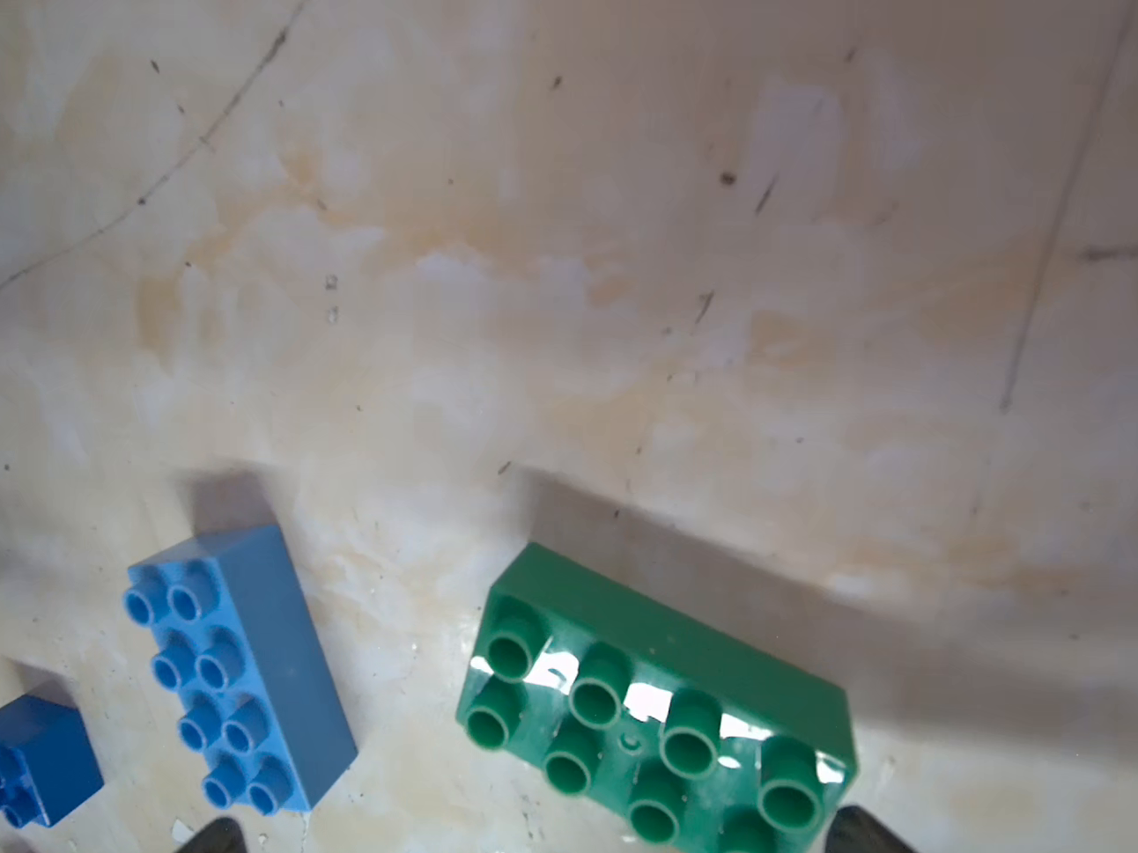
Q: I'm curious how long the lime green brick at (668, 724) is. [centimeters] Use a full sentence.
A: Based on the photo, the length of the lime green brick at (668, 724) is estimated at 6.1 cm.
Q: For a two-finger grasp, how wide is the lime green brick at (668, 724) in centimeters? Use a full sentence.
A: The span of the lime green brick at (668, 724) from edge to edge is 3.6 cm.
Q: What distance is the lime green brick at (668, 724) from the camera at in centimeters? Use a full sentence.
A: Along the camera's viewing axis, the lime green brick at (668, 724) is 9.6 cm out.
